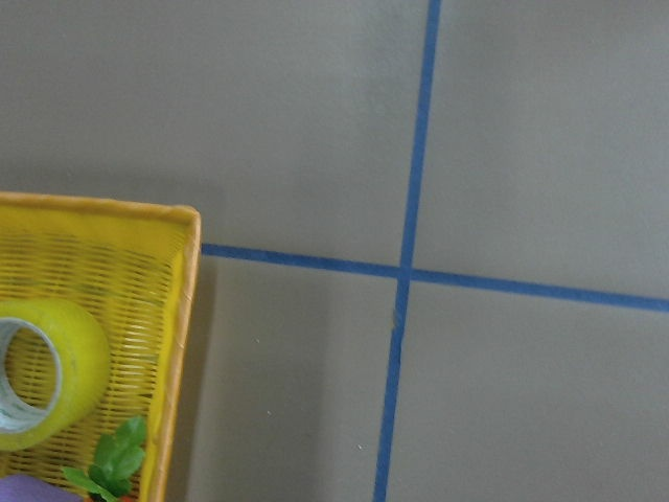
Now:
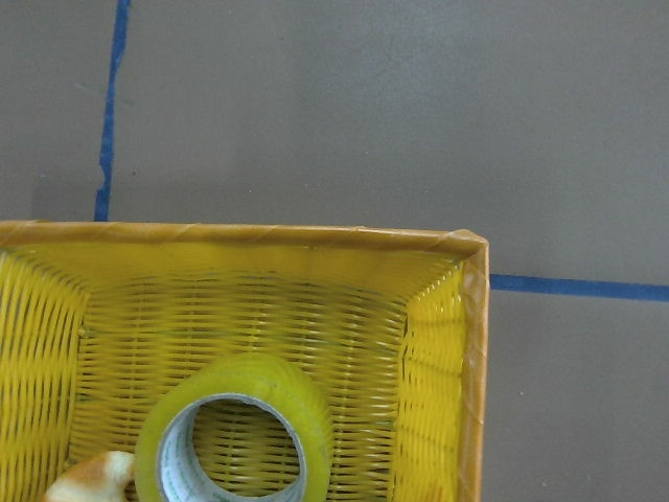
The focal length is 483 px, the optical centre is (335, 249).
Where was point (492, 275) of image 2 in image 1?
[246, 249]
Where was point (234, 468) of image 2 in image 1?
[35, 387]
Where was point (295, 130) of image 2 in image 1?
[109, 130]
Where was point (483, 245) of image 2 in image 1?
[195, 216]
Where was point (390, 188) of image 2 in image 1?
[176, 178]
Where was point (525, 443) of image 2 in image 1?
[258, 380]
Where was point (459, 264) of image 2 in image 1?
[186, 231]
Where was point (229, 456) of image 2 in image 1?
[32, 378]
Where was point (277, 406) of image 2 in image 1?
[44, 329]
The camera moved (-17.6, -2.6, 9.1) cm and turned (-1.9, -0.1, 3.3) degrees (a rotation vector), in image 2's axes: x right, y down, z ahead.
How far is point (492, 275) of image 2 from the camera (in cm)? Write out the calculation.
Match in image 1: (246, 249)
Lens distortion: small
With the camera's turn undone = (246, 249) rotated by (1.9, 0.1, -3.3) degrees = (247, 238)
Parallax in x = 247 − 492 = -245 px
Pixels from centre = 247 − 335 = -88 px
Depth = (focal length × move right − pixels from centre × move ahead) / parallax = (483 × (-17.6) − (-88) × 9.1) / (-245) = (-8500.8 − (-800.8)) / (-245) = -7700 / (-245) = 31.4 cm
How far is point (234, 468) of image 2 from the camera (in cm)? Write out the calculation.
Match in image 1: (35, 387)
Lens distortion: small
With the camera's turn undone = (35, 387) rotated by (1.9, 0.1, -3.3) degrees = (47, 386)
Parallax in x = 47 − 234 = -187 px
Pixels from centre = 47 − 335 = -288 px
Depth = (focal length × move right − pixels from centre × move ahead) / parallax = (483 × (-17.6) − (-288) × 9.1) / (-187) = (-8500.8 − (-2620.8)) / (-187) = -5880 / (-187) = 31.4 cm
